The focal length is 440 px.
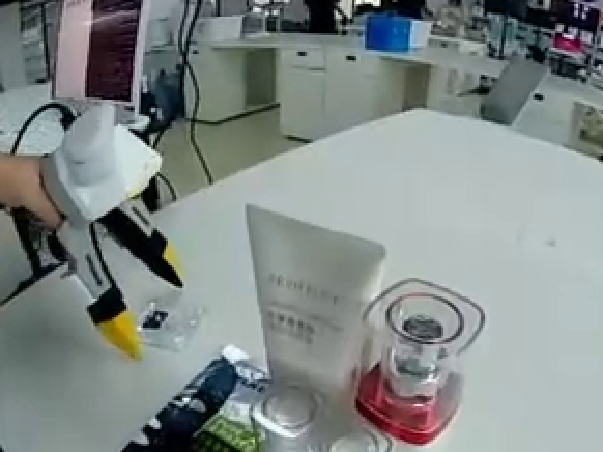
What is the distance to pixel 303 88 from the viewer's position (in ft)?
9.963

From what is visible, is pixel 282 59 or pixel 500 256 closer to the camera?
pixel 500 256

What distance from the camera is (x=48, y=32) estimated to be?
163.11 inches

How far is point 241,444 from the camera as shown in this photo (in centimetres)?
26.8

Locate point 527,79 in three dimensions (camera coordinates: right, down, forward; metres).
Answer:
(1.005, -0.744, 1.785)

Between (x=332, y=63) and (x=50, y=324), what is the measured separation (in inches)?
106.17

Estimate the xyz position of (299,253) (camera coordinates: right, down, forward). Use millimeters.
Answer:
(-1, 10, 163)

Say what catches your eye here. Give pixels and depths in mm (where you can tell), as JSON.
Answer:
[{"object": "white tube", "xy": [309, 316], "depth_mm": 168}, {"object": "red-based clear jar", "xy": [413, 368]}]

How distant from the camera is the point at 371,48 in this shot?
2698 mm

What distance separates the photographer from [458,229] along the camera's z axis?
0.538 metres

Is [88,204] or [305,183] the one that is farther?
[305,183]

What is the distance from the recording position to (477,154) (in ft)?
2.711

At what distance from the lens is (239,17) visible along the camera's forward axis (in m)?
3.515

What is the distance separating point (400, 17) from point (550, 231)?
2449mm

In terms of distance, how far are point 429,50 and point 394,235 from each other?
9.178ft

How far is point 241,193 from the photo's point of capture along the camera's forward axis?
0.646 m

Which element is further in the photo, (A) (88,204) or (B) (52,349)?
(B) (52,349)

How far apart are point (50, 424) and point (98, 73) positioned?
498 millimetres
